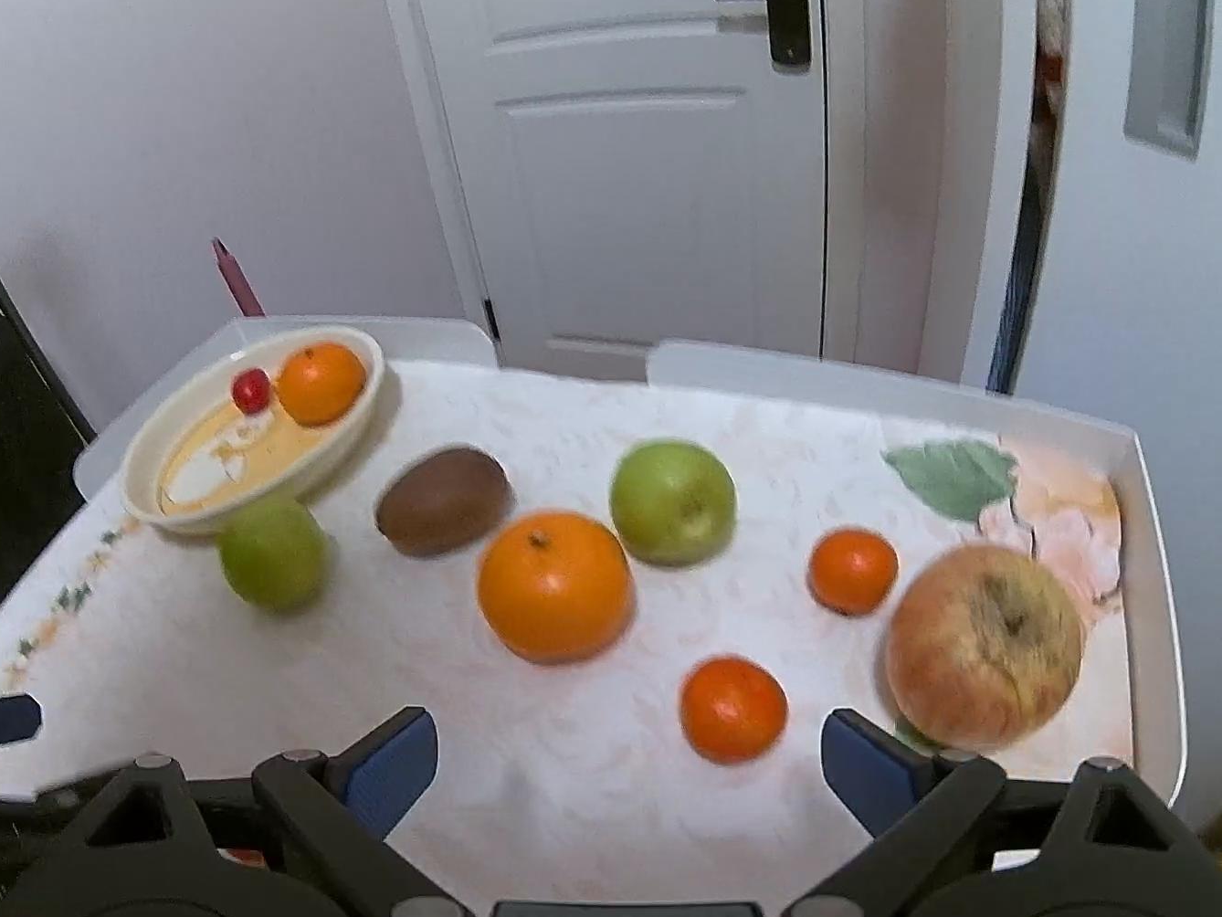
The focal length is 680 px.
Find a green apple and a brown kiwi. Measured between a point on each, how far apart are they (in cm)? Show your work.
Green apple: at (673, 499), depth ≈ 27.2 cm
Brown kiwi: at (456, 495), depth ≈ 30.8 cm
Offset across the image ≈ 9.7 cm
Depth offset = 30.8 - 27.2 = 3.6 cm
Straight-line distance = √(offset across the image² + depth offset²) = √(9.7² + 3.6²) = 10.3 cm
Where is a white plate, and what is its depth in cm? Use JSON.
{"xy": [161, 433], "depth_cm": 40.5}
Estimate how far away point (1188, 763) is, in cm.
55.5
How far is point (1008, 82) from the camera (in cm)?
23.3
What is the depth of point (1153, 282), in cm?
27.0
